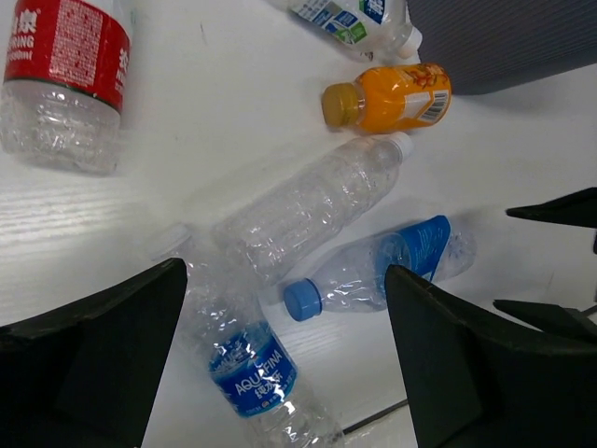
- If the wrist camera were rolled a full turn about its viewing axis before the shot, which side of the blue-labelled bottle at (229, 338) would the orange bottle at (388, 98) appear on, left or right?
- right
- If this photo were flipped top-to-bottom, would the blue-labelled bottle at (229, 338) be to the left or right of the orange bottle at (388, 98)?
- left
